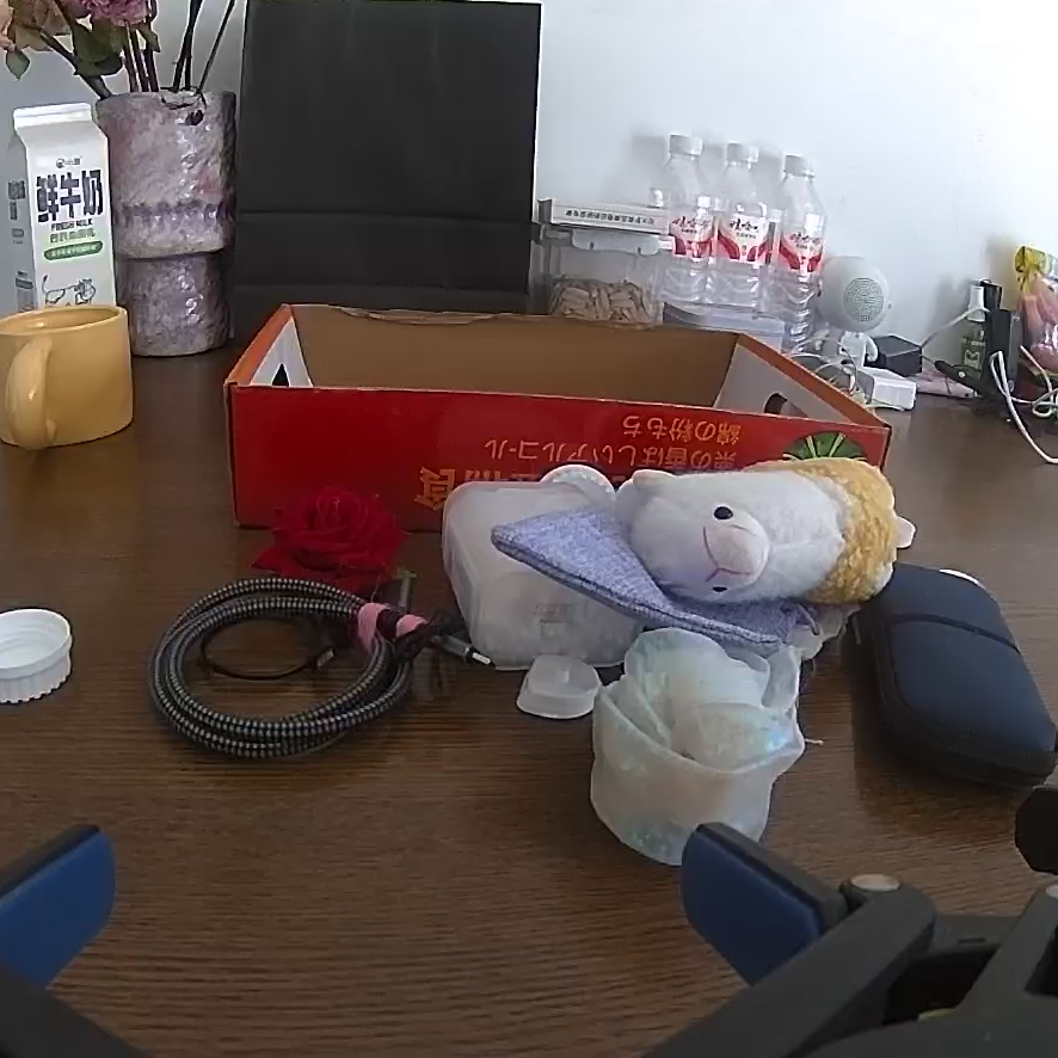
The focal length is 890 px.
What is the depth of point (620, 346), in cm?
59.5
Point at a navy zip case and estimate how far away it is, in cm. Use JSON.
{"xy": [955, 669], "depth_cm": 27.7}
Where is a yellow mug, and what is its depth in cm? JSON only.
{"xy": [60, 374], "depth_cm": 50.9}
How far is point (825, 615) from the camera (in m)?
0.334
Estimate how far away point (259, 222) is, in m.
0.704
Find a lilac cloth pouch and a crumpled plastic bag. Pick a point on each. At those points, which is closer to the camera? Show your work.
Lilac cloth pouch: pixel (597, 567), depth ≈ 28.8 cm
Crumpled plastic bag: pixel (693, 752), depth ≈ 21.0 cm
Compare the depths: 21.0 < 28.8
Closer to the camera: crumpled plastic bag
